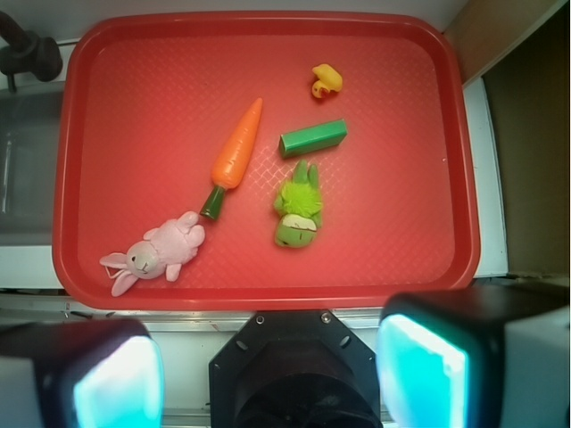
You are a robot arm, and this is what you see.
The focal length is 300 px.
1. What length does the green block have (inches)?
2.7 inches.
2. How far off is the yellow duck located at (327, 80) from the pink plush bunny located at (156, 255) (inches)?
9.5 inches.
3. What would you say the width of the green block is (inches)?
1.0 inches.
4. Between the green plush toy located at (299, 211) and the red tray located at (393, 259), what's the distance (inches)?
4.4 inches.
